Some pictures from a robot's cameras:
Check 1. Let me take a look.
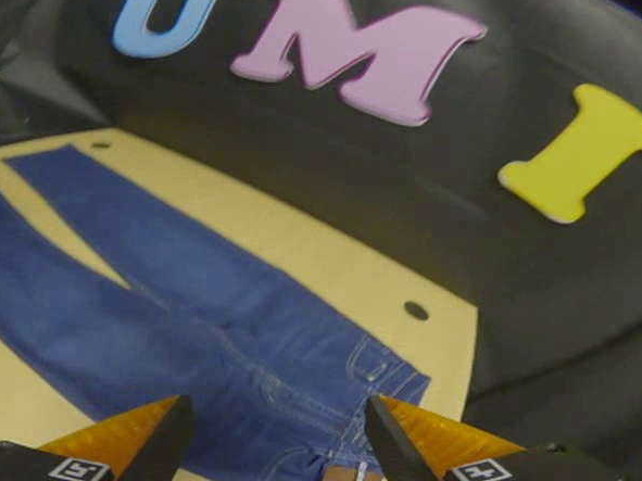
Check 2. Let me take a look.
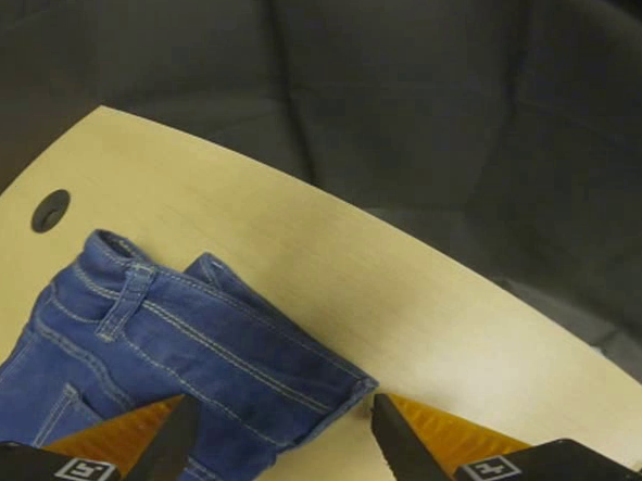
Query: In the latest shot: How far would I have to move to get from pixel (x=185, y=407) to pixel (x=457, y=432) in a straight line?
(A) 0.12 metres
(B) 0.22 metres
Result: (A) 0.12 metres
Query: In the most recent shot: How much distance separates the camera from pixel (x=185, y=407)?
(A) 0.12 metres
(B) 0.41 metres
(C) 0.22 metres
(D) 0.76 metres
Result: (A) 0.12 metres
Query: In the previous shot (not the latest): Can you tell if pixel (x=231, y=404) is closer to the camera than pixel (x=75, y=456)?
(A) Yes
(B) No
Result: (B) No
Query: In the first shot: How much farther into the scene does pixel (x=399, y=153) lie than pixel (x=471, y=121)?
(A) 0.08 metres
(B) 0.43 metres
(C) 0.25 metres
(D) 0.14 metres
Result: (A) 0.08 metres
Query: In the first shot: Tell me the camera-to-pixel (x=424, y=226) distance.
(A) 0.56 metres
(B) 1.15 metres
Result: (A) 0.56 metres
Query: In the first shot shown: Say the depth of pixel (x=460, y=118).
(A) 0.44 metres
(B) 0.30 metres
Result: (A) 0.44 metres
